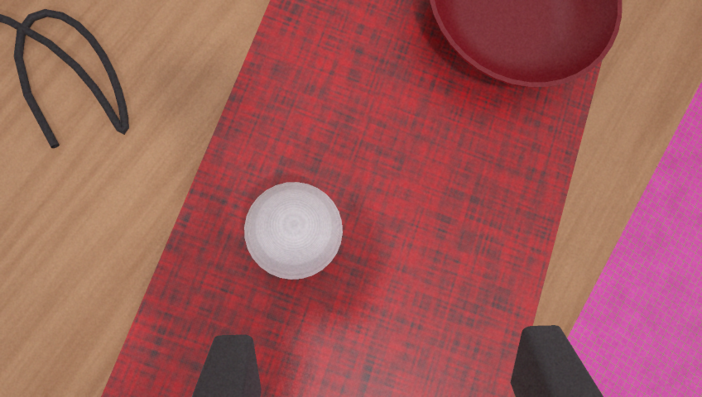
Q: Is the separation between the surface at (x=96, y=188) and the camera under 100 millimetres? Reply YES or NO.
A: NO
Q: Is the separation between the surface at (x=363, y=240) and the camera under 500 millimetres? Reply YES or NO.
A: YES
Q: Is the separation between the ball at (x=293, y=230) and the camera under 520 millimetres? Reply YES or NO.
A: YES
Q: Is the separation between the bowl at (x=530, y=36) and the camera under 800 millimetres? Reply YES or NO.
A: YES
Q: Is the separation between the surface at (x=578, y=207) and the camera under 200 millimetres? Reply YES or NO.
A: NO
